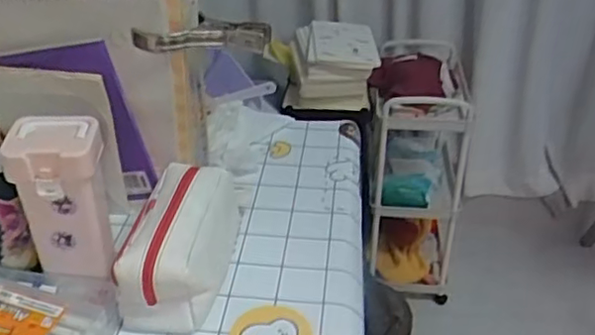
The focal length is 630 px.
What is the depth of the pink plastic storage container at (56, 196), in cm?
62.5
